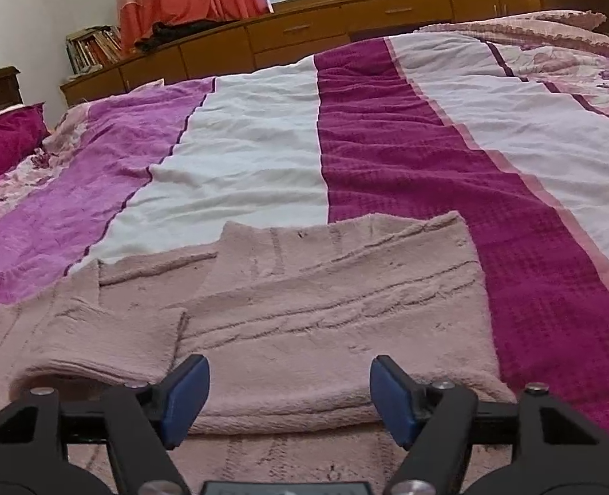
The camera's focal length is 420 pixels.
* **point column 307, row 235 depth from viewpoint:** 13.7 in
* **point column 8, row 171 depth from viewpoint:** 42.7 in
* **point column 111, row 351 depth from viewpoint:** 9.7 in
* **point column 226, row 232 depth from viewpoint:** 14.9 in
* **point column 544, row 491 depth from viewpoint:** 1.9 in
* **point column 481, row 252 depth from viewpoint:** 11.1 in
